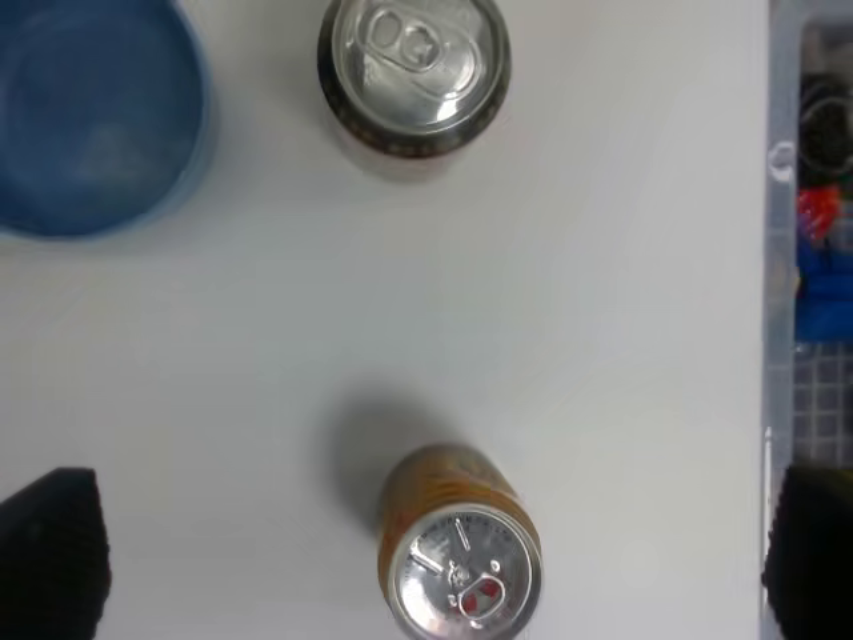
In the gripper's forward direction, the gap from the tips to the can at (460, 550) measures 149mm.
